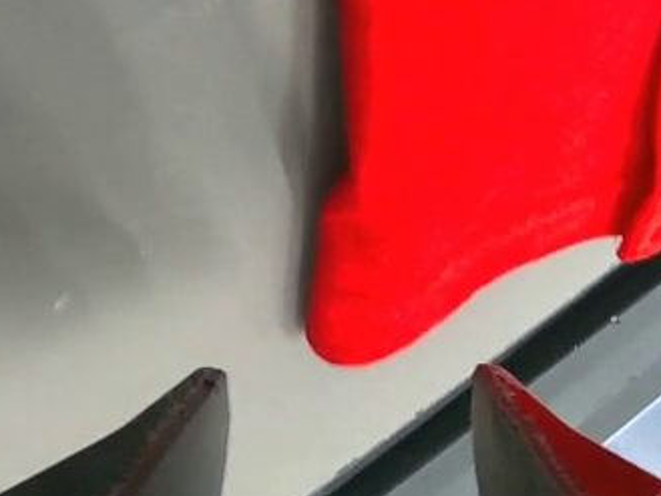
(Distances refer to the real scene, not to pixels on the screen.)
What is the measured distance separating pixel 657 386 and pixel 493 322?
0.617 ft

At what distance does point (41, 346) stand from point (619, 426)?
0.338m

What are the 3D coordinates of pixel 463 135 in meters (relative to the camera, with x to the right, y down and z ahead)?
(0.030, -0.025, 0.177)

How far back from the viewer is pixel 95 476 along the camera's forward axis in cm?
9.0

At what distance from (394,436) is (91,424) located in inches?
5.37

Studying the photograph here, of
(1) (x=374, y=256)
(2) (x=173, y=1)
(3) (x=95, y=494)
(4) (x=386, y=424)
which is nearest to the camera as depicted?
(3) (x=95, y=494)

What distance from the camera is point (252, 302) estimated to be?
185 mm

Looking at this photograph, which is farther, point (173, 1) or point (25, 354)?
point (25, 354)

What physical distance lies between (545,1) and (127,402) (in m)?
0.129

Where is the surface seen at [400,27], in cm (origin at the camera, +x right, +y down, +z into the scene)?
(1.3, -4.1, 14.7)

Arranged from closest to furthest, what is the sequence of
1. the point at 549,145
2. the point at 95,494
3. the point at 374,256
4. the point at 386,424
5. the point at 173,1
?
the point at 95,494, the point at 173,1, the point at 374,256, the point at 549,145, the point at 386,424

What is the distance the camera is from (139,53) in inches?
5.08

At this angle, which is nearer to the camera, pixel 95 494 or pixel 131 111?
pixel 95 494

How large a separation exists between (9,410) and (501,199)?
0.127 metres

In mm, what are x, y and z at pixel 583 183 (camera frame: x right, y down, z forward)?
(71, -18, 221)

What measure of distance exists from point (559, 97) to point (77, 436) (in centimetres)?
14.0

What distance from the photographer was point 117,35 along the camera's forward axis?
125mm

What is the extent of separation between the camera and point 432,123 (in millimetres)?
168

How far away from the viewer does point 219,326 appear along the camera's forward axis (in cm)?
18.3

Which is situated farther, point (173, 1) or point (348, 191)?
point (348, 191)

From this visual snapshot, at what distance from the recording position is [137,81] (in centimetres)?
13.2

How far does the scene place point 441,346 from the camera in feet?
0.831

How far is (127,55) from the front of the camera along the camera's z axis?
128 mm
